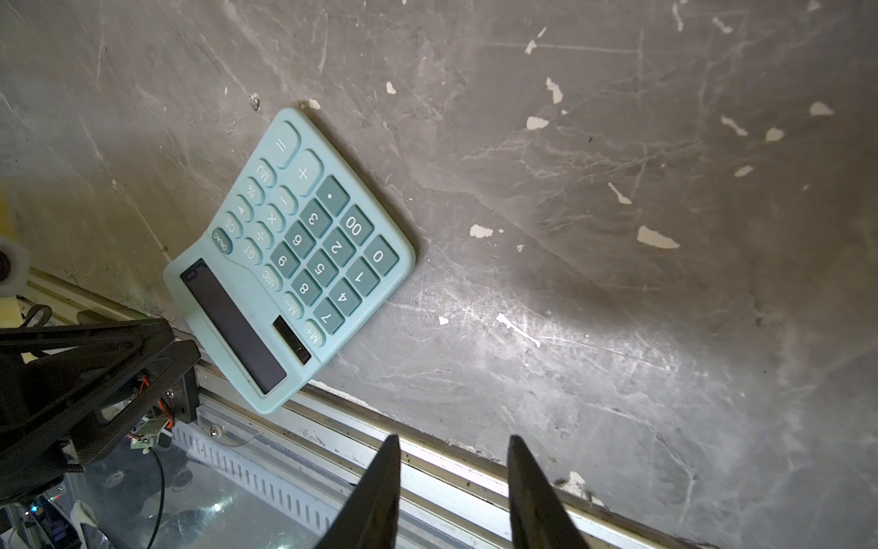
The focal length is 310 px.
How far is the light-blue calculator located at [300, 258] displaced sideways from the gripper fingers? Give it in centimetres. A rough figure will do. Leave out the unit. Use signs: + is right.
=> -9
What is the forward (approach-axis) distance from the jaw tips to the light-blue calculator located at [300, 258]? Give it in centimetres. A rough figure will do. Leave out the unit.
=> 11
